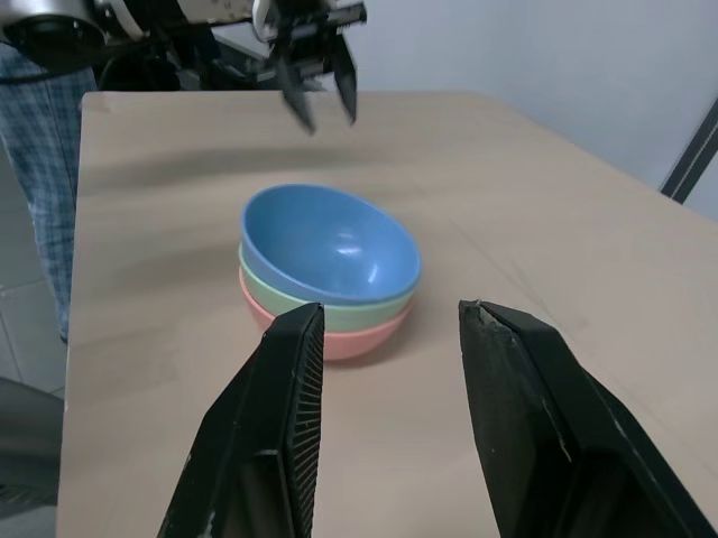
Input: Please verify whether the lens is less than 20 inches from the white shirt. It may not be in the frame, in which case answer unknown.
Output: unknown
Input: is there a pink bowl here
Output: Yes
